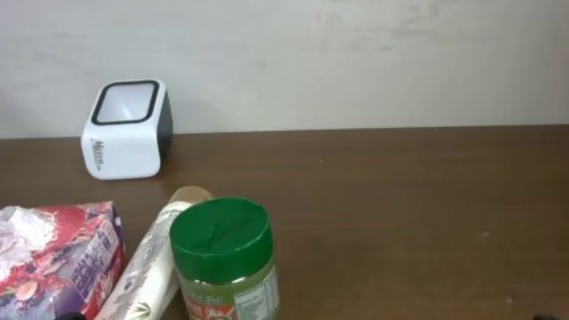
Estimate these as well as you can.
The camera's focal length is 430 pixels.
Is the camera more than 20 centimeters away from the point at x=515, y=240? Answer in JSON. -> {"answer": true}
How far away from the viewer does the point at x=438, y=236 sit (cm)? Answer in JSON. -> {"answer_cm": 39.1}
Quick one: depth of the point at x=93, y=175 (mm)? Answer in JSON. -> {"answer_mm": 528}
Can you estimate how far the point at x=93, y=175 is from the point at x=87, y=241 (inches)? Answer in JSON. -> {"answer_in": 8.6}
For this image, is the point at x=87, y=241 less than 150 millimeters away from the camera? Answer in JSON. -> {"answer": false}
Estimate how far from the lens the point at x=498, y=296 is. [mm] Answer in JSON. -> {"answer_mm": 318}
